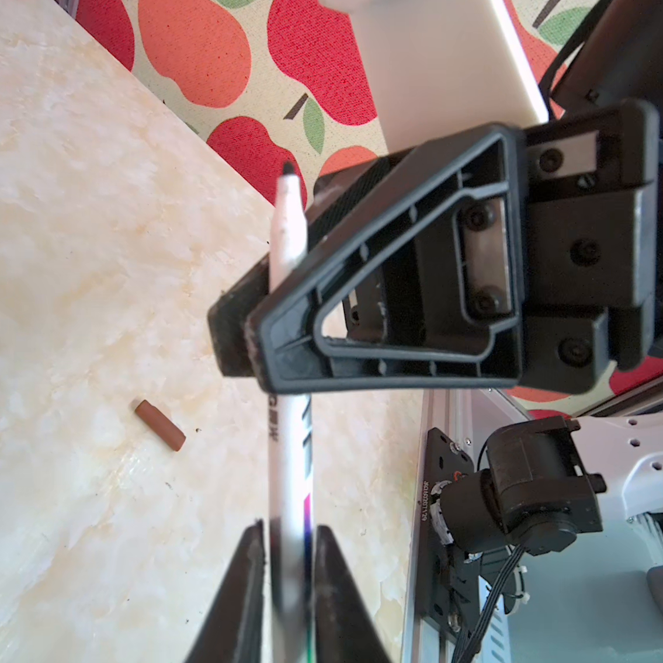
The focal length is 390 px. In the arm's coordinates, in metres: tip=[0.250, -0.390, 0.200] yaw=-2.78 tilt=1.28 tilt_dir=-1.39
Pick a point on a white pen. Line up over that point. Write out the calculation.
White pen: at (289, 462)
Where the gripper would land: (101, 645)
Offset right in the picture ≈ -0.009 m (measured in the arm's xy plane; from this camera angle, the point appears right of the landing spot)
Offset up in the picture ≈ 0.010 m
Picture right, in the arm's axes = (cos(yaw), sin(yaw)) = (cos(-2.78), sin(-2.78)) = (-0.935, -0.354)
Picture up, in the arm's axes = (-sin(yaw), cos(yaw)) = (0.354, -0.935)
Move = offset right * picture right + offset up * picture up = -0.009 * (-0.935, -0.354) + 0.010 * (0.354, -0.935) = (0.012, -0.006) m
Target = tip + move = (0.250, -0.390) + (0.012, -0.006) = (0.262, -0.396) m
Distance to move = sqrt(0.012^2 + (-0.006)^2) = 0.013 m
Lined up before the move (within 0.02 m)? 0.013 < 0.02, so yes
